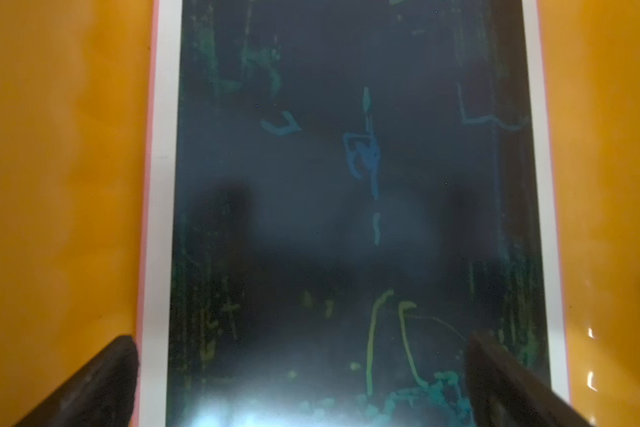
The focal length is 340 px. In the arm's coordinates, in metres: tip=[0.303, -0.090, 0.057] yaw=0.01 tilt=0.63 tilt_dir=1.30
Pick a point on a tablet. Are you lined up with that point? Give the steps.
Tablet: pixel (348, 131)
Spot straight below the gripper: (285, 315)
Gap right in the image: about 0.028 m
Gap up in the image: about 0.069 m
Image right, in the arm's axes = (cos(yaw), sin(yaw)) = (cos(0.01), sin(0.01)) = (1.000, 0.010)
Image up, in the arm's axes = (-sin(yaw), cos(yaw)) = (-0.010, 1.000)
Move = gap right * image right + gap up * image up = 0.028 * (1.000, 0.010) + 0.069 * (-0.010, 1.000) = (0.027, 0.069) m
Goal = tip + move = (0.303, -0.090) + (0.027, 0.069) = (0.330, -0.021) m
Length of the move = sqrt(0.027^2 + 0.069^2) = 0.074 m
Lined up (within 0.02 m)? 0.074 >= 0.02, so no
